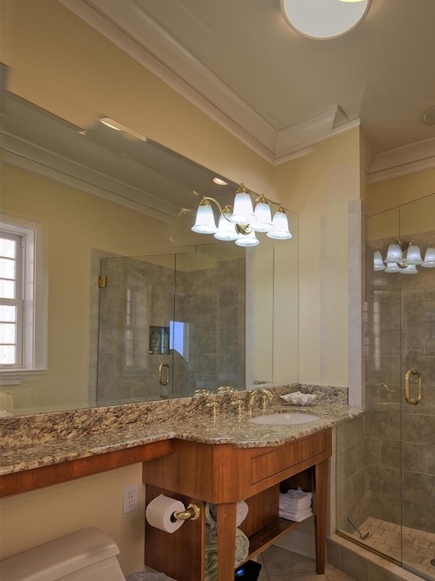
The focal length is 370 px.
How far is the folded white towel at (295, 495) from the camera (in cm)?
205.9
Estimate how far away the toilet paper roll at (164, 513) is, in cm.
146.9
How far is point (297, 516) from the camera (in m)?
2.01
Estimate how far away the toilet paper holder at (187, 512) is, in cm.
146.3
